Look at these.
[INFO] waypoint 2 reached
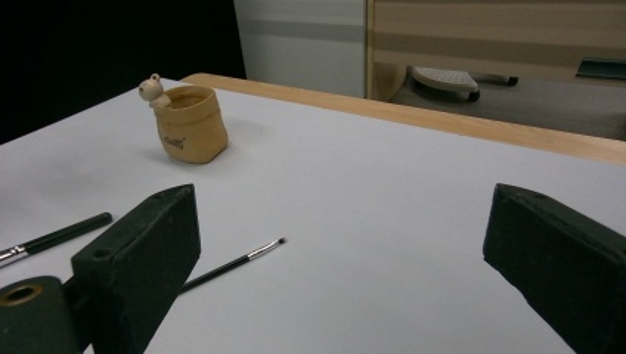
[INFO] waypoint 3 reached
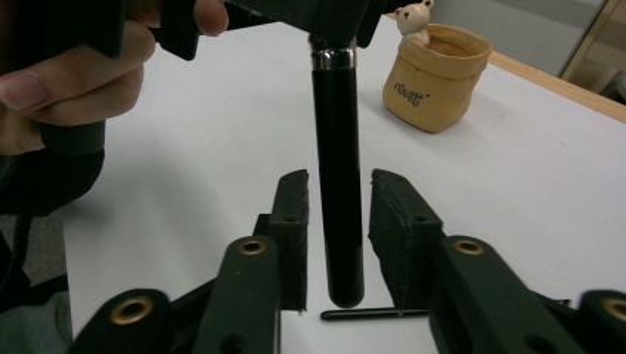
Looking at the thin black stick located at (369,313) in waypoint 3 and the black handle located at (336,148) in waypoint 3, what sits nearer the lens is the black handle.
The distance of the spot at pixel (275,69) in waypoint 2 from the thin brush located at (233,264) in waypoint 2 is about 1521 mm.
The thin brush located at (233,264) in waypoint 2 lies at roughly 270 mm from the camera.
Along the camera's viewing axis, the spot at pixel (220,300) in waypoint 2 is 247 mm out.
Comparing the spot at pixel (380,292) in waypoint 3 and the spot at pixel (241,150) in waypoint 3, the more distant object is the spot at pixel (241,150) in waypoint 3.
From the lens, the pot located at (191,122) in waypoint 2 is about 368 mm away.
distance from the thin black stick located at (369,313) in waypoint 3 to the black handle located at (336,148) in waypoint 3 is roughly 134 mm
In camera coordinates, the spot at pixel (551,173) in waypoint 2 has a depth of 334 mm.
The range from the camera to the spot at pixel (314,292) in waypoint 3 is 193 mm.
